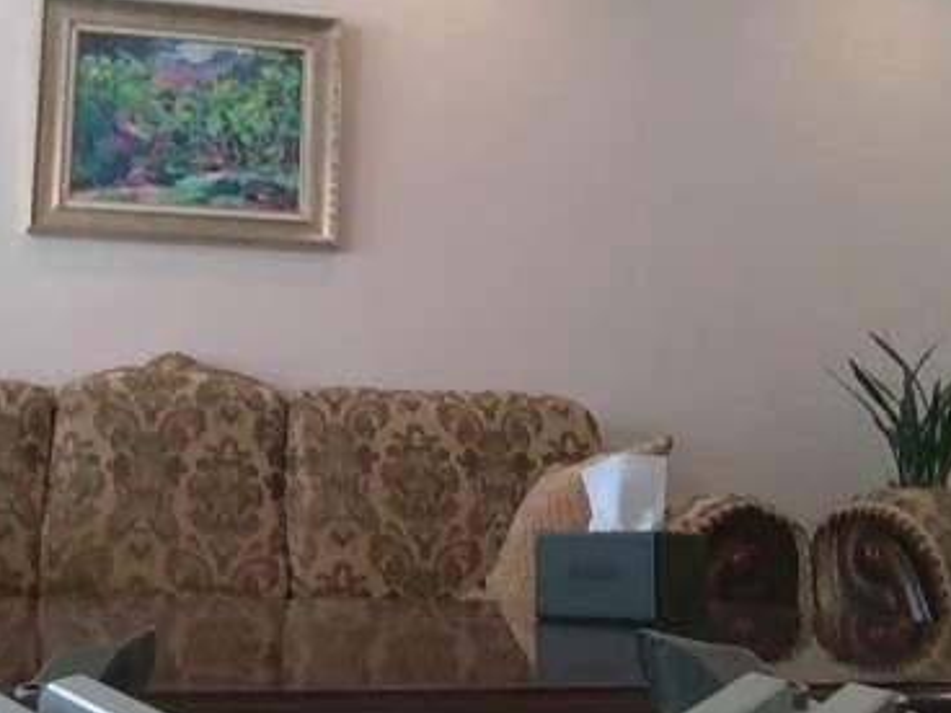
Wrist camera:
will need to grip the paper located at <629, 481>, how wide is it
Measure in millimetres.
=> 70 mm
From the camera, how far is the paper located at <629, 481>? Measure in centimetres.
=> 92.3 cm
